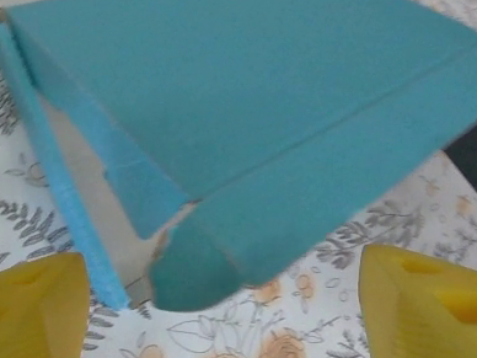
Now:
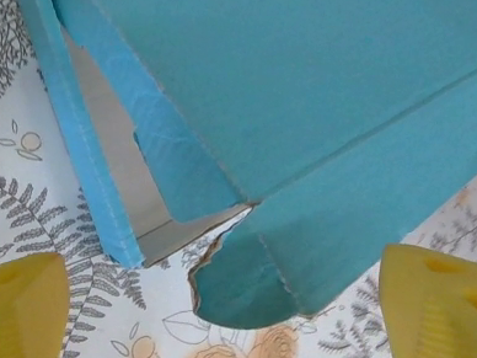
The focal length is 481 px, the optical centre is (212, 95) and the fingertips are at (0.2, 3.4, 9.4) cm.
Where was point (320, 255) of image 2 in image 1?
[263, 234]
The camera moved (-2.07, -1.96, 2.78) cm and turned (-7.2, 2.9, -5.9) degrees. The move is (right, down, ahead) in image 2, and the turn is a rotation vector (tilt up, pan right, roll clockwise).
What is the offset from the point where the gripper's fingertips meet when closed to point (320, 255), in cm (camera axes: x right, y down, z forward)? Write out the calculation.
Same point in image 1: (263, 234)
Lens distortion: small
Without the rotation = (263, 234) rotated by (7.2, -2.9, 5.9) degrees = (226, 173)
Disparity in x = 226 - 320 = -94 px
Pixels from centre = 226 - 212 = 14 px
Depth = (focal length · move right - pixels from centre · move ahead) / disparity = (481 · (-2.07) - 14 · 2.78) / (-94) = (-995.67 - 38.92) / (-94) = -1034.59 / (-94) = 11.0 cm
Right of the camera = (x - centre x) · depth / focal length = (320 - 212) · 11.0 / 481 = 2.5 cm
Down from the camera = (y - centre y) · depth / focal length = (255 - 95) · 11.0 / 481 = 3.7 cm
Offset = (right, down, depth) - fingertips = (2.5, 3.7, 11.0) - (0.2, 3.4, 9.4) = (2.3, 0.3, 1.6) cm
Between the fingers? maybe
